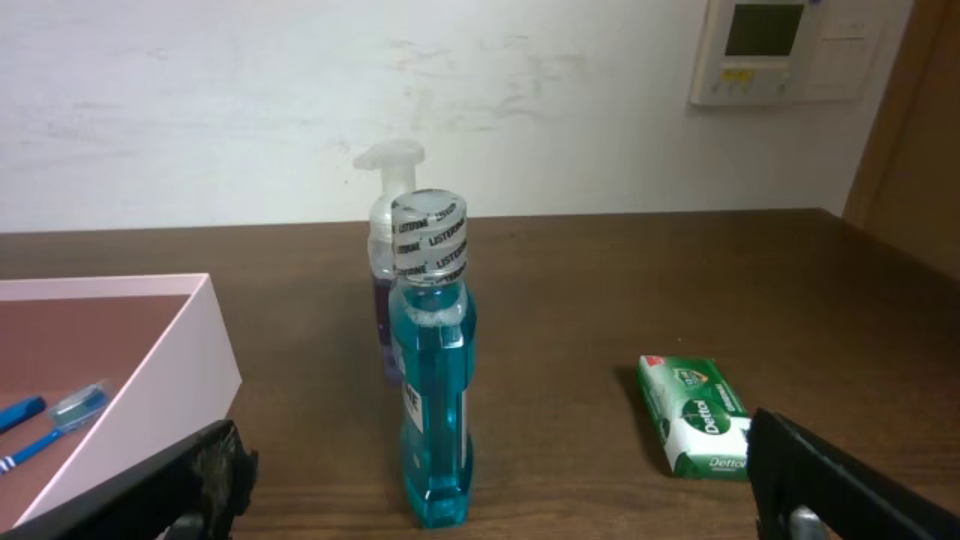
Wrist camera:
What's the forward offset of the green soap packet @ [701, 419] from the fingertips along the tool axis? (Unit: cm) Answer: 15.5 centimetres
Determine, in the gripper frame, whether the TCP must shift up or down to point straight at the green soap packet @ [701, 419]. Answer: down
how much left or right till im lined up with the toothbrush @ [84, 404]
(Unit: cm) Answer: 26.0 centimetres left
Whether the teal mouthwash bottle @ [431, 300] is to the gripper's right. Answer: no
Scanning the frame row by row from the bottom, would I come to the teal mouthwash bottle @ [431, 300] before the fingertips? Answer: no
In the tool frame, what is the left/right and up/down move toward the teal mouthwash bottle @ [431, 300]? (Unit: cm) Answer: 1.9 centimetres left, then 2.6 centimetres down
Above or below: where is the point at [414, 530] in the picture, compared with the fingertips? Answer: below
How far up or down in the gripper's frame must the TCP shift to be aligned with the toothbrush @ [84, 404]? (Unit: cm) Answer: 14.4 centimetres down
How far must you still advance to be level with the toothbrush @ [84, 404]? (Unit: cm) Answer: 17.9 centimetres
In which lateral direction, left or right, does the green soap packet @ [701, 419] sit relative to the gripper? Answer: right
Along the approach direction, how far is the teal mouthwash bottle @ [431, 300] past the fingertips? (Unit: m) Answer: 0.108 metres
